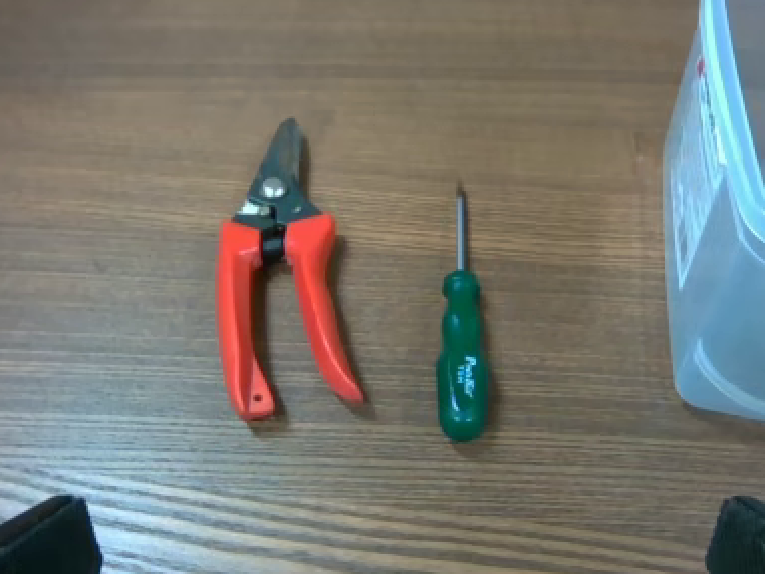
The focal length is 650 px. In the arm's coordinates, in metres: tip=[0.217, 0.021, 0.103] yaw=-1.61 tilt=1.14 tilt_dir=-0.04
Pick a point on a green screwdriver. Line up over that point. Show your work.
Green screwdriver: at (464, 344)
Spot straight below the gripper: below the picture
Error right in the picture ≈ 0.021 m
Error up in the picture ≈ 0.105 m
Picture right, in the arm's axes = (cos(yaw), sin(yaw)) = (cos(-1.61), sin(-1.61)) = (-0.039, -0.999)
Picture up, in the arm's axes = (-sin(yaw), cos(yaw)) = (0.999, -0.039)
Move = error right × picture right + error up × picture up = 0.021 × (-0.039, -0.999) + 0.105 × (0.999, -0.039) = (0.104, -0.025) m
Goal = tip + move = (0.217, 0.021) + (0.104, -0.025) = (0.321, -0.004) m
Length of the move = √(0.104² + (-0.025)²) = 0.107 m
Lined up already (within 0.02 m)? 0.107 ≥ 0.02, so no
